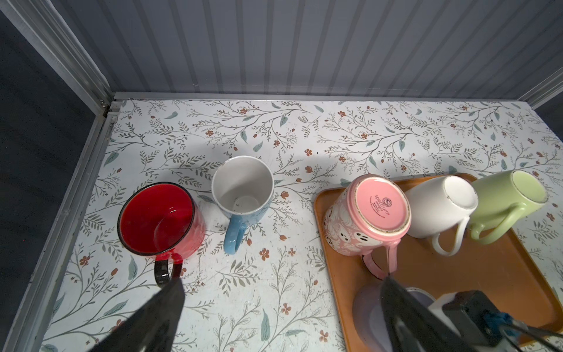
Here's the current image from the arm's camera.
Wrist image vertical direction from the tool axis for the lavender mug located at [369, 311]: Down
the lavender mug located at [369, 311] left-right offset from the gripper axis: Right 118 mm
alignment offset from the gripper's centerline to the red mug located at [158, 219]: Left 194 mm, down 110 mm
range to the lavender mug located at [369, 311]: 265 mm
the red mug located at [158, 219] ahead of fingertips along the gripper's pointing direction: 187 mm
